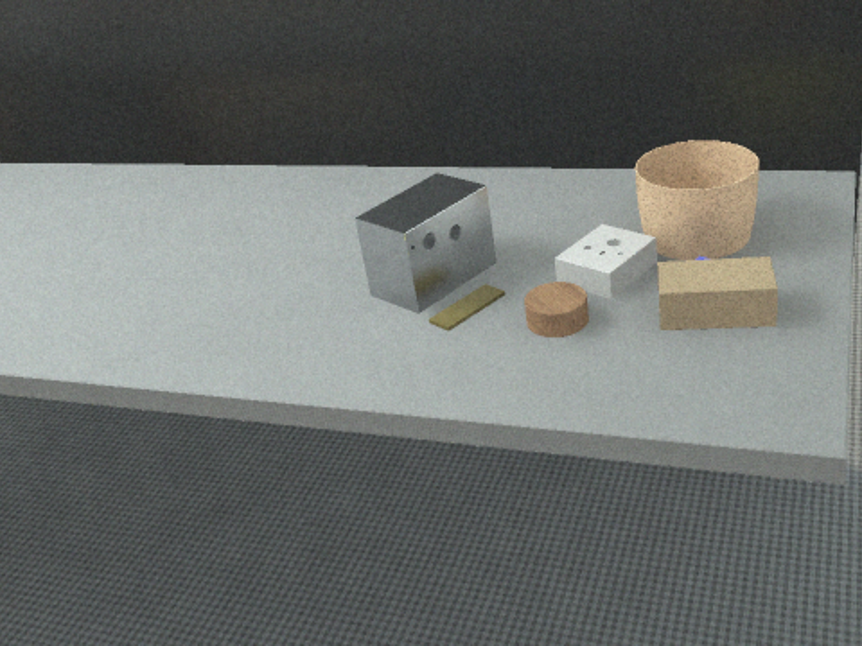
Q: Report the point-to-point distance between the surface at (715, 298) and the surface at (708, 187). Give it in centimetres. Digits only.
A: 24.4
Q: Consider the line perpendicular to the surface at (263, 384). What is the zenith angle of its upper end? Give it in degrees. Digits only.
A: 0
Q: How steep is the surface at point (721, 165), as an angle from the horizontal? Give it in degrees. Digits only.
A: 87
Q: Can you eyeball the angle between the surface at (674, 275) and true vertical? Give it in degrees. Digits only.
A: 90
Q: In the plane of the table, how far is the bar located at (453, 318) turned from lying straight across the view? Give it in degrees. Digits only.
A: 43
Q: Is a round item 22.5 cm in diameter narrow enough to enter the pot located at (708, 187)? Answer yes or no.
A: No.
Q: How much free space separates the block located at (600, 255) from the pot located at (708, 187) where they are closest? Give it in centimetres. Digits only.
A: 1.0
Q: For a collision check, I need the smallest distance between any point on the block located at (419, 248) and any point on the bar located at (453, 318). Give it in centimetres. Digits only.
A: 2.2
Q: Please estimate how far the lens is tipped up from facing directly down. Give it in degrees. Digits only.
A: 59
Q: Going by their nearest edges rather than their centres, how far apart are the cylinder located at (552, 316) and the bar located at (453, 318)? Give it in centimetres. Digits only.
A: 4.9
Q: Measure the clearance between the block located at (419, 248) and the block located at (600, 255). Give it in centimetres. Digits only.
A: 8.5
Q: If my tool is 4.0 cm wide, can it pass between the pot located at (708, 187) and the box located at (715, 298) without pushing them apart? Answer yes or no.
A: Yes.
